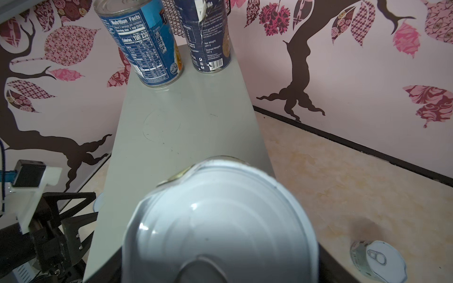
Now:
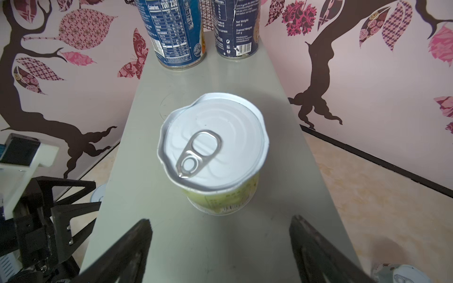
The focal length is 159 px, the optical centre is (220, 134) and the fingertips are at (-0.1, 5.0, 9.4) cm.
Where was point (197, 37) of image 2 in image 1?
[171, 58]
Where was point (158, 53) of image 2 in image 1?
[138, 74]
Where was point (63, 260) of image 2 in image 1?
[75, 263]
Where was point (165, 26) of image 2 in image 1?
[139, 54]
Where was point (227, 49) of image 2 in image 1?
[201, 65]
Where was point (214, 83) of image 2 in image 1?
[193, 99]
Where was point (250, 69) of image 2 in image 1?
[223, 82]
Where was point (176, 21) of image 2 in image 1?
[149, 49]
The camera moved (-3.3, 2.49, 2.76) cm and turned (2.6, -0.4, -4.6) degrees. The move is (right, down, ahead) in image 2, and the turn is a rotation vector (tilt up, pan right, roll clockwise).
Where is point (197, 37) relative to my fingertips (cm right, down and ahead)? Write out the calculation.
In image 1: (171, 58)
Lens distortion: small
Without the rotation = (171, 58) rotated by (-2.6, 0.4, 4.6) degrees = (179, 63)
Disparity in y = 63 - 37 = 26 px
Pixels from centre = 63 - 134 = -71 px
Depth = (focal length * move down - pixels from centre * move ahead) / disparity = (159 * 2.49 - (-71) * 2.76) / 26 = (395.91 - (-195.96)) / 26 = 591.87 / 26 = 22.8 cm
Right of the camera: about -3.3 cm
Down from the camera: about -13.0 cm
From the fingertips = (right, down, depth) - fingertips = (-3.3, -13.0, 22.8) - (-0.1, 5.0, 9.4) = (-3.2, -18.0, 13.4) cm
Between the fingers? no
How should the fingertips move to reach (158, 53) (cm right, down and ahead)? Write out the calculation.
In image 1: (138, 74)
Lens distortion: small
Without the rotation = (138, 74) rotated by (-2.6, 0.4, 4.6) degrees = (145, 76)
Disparity in y = 76 - 53 = 23 px
Pixels from centre = 76 - 134 = -58 px
Depth = (focal length * move down - pixels from centre * move ahead) / disparity = (159 * 2.49 - (-58) * 2.76) / 23 = (395.91 - (-160.08)) / 23 = 555.99 / 23 = 24.2 cm
Right of the camera: about -9.3 cm
Down from the camera: about -11.5 cm
From the fingertips = (right, down, depth) - fingertips = (-9.3, -11.5, 24.2) - (-0.1, 5.0, 9.4) = (-9.2, -16.5, 14.8) cm
Between the fingers? no
